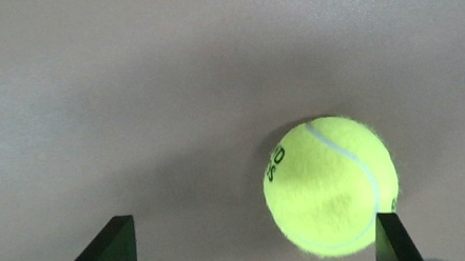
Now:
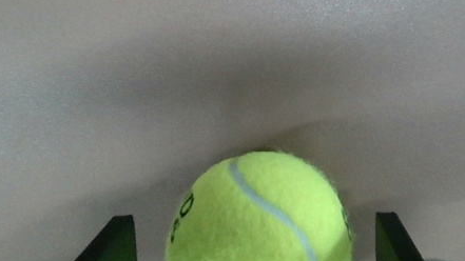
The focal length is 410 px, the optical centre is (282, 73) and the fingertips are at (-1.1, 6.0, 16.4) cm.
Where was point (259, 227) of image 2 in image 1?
[336, 163]
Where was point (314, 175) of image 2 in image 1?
[367, 130]
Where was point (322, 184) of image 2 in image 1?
[374, 136]
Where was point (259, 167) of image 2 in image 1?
[330, 126]
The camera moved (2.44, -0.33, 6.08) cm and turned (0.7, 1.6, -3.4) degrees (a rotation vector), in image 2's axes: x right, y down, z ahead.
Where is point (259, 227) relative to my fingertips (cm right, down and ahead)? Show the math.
Match in image 1: (336, 163)
Lens distortion: small
Corrected for the turn = (336, 163) rotated by (-0.7, -1.6, 3.4) degrees = (319, 171)
Parallax in x = 319 - 259 = 60 px
Pixels from centre = 319 - 282 = 37 px
Depth = (focal length * move right - pixels from centre * move ahead) / parallax = (410 * 2.44 - 37 * 6.08) / 60 = (1000.4 - 224.96) / 60 = 775.44 / 60 = 12.9 cm
Right of the camera = (x - centre x) * depth / focal length = (259 - 282) * 12.9 / 410 = -0.7 cm
Down from the camera = (y - centre y) * depth / focal length = (227 - 73) * 12.9 / 410 = 4.8 cm
Offset = (right, down, depth) - fingertips = (-0.7, 4.8, 12.9) - (-1.1, 6.0, 16.4) = (0.4, -1.2, -3.5) cm
If I closed now, would that point be between the fingertips? maybe
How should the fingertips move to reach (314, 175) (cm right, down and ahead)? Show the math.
Match in image 1: (367, 130)
Lens distortion: small
Corrected for the turn = (367, 130) rotated by (-0.7, -1.6, 3.4) degrees = (352, 139)
Parallax in x = 352 - 314 = 38 px
Pixels from centre = 352 - 282 = 70 px
Depth = (focal length * move right - pixels from centre * move ahead) / parallax = (410 * 2.44 - 70 * 6.08) / 38 = (1000.4 - 425.6) / 38 = 574.8 / 38 = 15.1 cm
Right of the camera = (x - centre x) * depth / focal length = (314 - 282) * 15.1 / 410 = 1.2 cm
Down from the camera = (y - centre y) * depth / focal length = (175 - 73) * 15.1 / 410 = 3.8 cm
Offset = (right, down, depth) - fingertips = (1.2, 3.8, 15.1) - (-1.1, 6.0, 16.4) = (2.3, -2.2, -1.3) cm
If I closed now, would that point be between the fingertips? no
